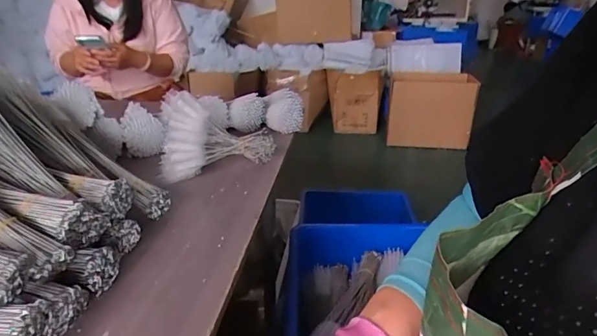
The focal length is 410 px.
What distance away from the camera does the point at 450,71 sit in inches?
101.38

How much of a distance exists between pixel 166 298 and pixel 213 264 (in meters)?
0.075

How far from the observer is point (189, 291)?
46.7cm

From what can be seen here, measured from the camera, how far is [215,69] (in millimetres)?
2797

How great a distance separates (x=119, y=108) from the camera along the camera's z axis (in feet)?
4.227

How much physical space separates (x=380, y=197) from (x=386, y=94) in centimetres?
130.9

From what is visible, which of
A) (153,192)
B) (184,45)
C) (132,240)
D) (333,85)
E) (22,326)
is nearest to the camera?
(22,326)

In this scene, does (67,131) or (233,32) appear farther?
(233,32)

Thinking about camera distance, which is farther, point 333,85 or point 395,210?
point 333,85

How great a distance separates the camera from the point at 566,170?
20.8 cm

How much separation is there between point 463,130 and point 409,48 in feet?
2.285

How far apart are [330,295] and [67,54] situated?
4.255 ft

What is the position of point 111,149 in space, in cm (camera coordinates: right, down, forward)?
(-37.0, -3.6, 81.5)

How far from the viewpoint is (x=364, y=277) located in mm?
870

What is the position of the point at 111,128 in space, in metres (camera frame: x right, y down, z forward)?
(-0.362, -0.076, 0.797)

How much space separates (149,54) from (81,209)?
1.207 meters

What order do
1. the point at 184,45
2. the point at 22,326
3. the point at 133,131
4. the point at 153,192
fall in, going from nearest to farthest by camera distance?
the point at 22,326 < the point at 153,192 < the point at 133,131 < the point at 184,45

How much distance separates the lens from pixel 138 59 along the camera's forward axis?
4.870 ft

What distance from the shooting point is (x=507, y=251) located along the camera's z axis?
0.230 m

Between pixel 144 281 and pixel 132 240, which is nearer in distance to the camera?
pixel 144 281

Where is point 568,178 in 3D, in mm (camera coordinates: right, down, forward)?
(134, 5, 205)

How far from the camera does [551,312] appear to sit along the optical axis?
20.0 cm

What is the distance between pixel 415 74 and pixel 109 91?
5.737 feet
